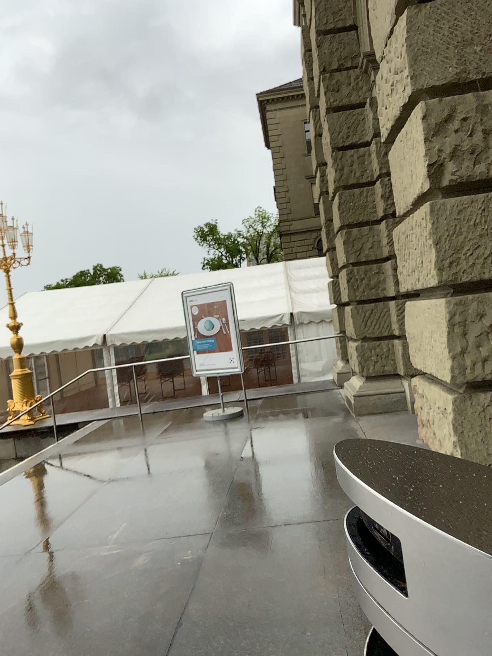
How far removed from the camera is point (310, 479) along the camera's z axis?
4.65 metres

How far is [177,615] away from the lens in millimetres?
2826

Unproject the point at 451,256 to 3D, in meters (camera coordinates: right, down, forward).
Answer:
(1.05, -0.36, 2.83)

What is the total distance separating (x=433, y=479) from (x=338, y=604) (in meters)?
2.29

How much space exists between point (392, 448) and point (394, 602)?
11.6 inches

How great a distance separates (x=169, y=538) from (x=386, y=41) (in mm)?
3529

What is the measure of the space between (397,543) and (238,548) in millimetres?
3017

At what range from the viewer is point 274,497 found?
4352 mm

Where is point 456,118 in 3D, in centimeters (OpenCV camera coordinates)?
(106, -105, 277)

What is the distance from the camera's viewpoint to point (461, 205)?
2.77 m

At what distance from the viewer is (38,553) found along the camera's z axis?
3971 mm

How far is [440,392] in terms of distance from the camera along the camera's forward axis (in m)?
2.88

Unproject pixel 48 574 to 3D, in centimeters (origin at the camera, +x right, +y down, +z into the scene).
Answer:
(-128, 160, 355)

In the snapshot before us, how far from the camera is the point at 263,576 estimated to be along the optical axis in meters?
3.09

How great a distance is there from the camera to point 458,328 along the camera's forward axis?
2742 millimetres

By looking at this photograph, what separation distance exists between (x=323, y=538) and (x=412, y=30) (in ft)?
9.79

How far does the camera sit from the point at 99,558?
3658mm
